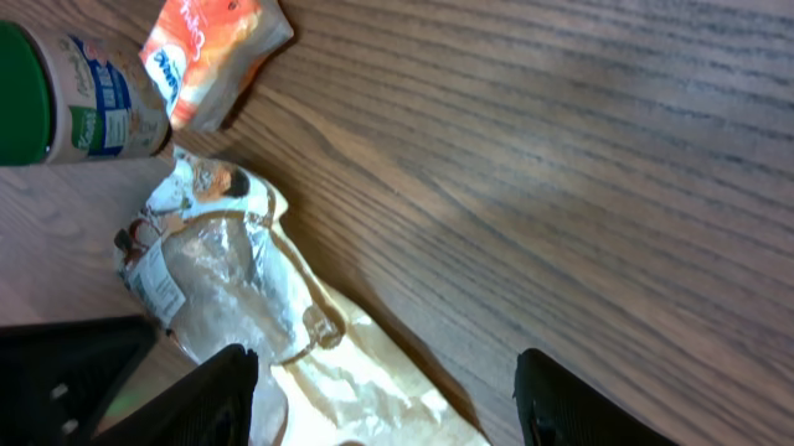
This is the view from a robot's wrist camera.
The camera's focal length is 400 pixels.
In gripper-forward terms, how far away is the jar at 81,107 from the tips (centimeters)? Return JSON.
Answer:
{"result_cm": 11.9}
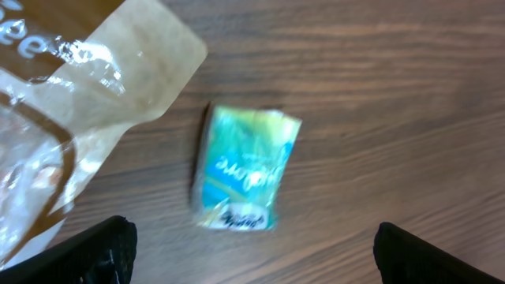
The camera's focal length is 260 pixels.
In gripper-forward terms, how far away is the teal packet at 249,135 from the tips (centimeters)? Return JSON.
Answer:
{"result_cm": 5.0}
